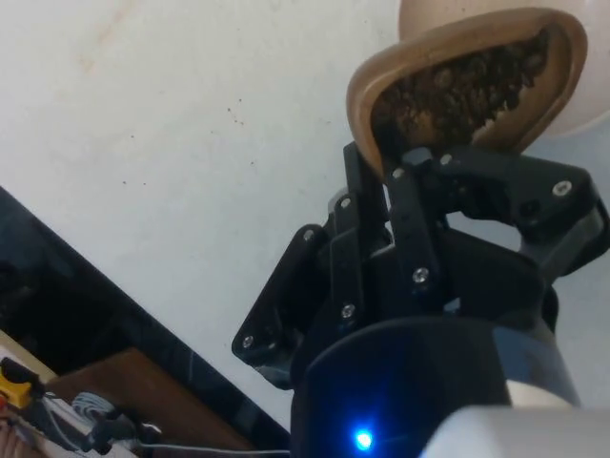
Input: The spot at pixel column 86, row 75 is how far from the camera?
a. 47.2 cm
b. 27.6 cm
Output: a
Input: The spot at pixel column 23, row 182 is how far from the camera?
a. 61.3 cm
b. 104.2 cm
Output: a
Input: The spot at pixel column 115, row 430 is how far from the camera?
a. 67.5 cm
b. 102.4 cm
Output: b
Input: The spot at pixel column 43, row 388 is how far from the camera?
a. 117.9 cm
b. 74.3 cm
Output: a
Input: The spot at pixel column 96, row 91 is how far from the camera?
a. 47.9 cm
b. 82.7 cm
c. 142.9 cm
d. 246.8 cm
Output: a
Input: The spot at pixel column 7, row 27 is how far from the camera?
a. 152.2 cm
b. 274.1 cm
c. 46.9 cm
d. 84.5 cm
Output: c
